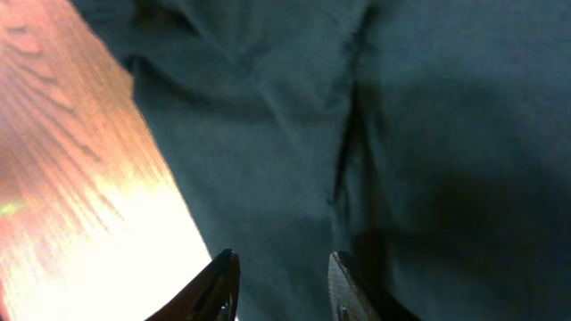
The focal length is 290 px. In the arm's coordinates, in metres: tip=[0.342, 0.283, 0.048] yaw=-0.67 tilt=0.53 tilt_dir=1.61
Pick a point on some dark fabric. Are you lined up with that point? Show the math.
Dark fabric: at (359, 119)
Going straight down, the gripper lands at: (314, 233)
Error right in the picture ≈ 0.020 m
Error up in the picture ≈ 0.050 m
Picture right, in the arm's axes = (cos(yaw), sin(yaw)) = (cos(-0.67), sin(-0.67)) = (0.784, -0.621)
Picture up, in the arm's axes = (-sin(yaw), cos(yaw)) = (0.621, 0.784)
Move = error right × picture right + error up × picture up = 0.020 × (0.784, -0.621) + 0.050 × (0.621, 0.784) = (0.047, 0.027) m
Target = tip + move = (0.342, 0.283) + (0.047, 0.027) = (0.389, 0.310) m
Distance to move = √(0.047² + 0.027²) = 0.054 m
Lined up (within 0.02 m)? 0.054 ≥ 0.02, so no
